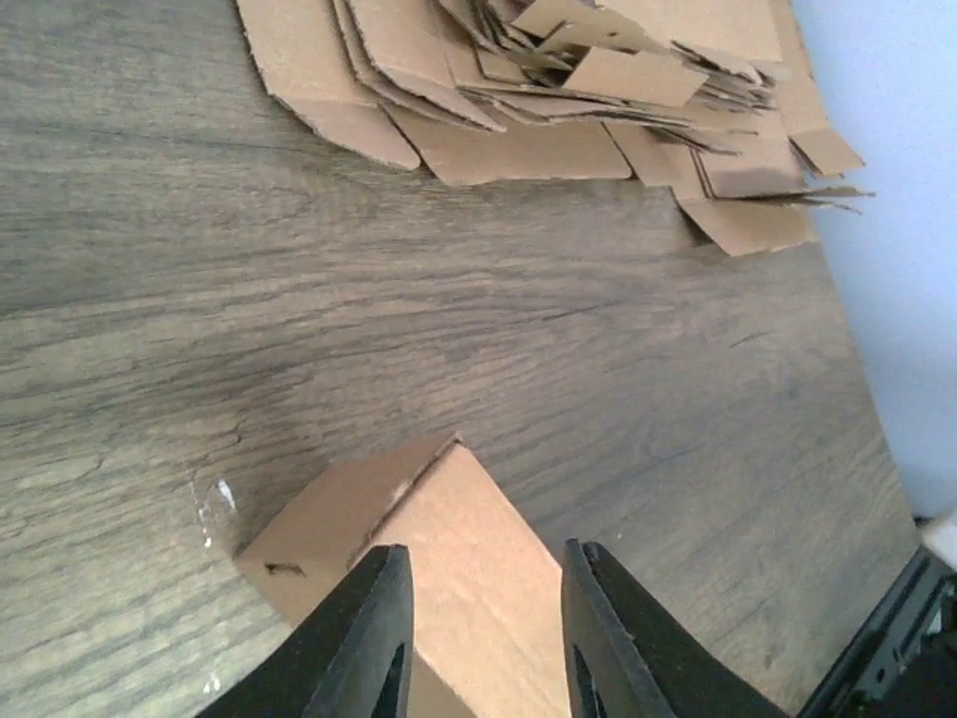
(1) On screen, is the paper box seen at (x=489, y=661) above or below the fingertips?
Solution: below
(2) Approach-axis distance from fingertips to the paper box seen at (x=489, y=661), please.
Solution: 38 millimeters
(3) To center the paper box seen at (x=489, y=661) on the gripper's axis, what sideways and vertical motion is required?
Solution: right 1 millimeter, down 69 millimeters
